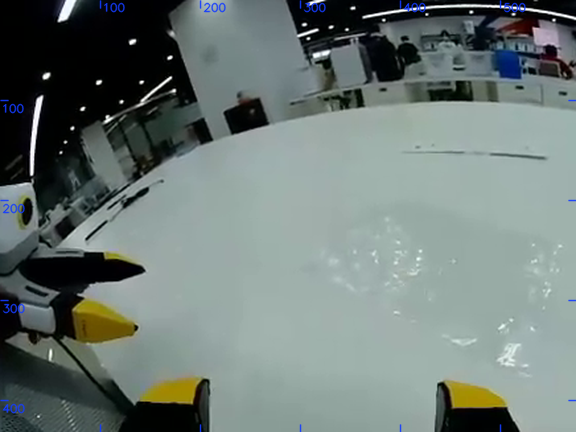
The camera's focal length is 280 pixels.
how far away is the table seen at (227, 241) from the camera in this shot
42.2 cm
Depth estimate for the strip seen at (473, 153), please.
42.9 cm
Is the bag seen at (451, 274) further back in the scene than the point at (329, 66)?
nope
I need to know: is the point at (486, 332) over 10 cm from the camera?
yep
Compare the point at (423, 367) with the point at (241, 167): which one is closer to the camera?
the point at (423, 367)
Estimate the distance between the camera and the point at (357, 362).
18.2 cm
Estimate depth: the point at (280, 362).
20.5 cm
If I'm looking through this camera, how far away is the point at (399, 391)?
14.9 cm
